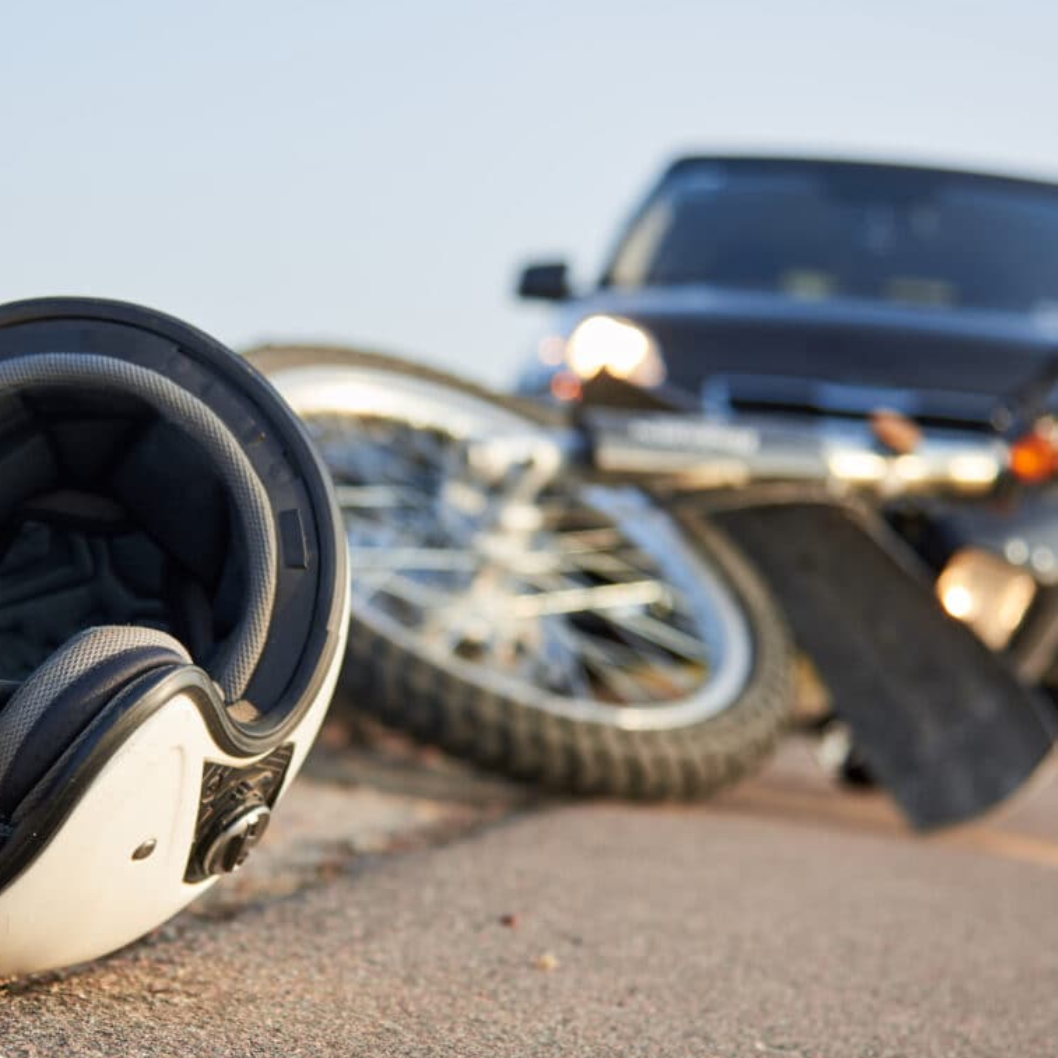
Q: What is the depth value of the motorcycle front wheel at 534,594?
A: 195.4 centimeters
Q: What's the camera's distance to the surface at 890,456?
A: 197.2 centimeters
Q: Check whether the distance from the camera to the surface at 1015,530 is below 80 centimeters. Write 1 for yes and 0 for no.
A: 0
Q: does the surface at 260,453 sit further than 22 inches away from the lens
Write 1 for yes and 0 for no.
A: 1
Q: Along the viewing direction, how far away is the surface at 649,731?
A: 180.3 centimeters
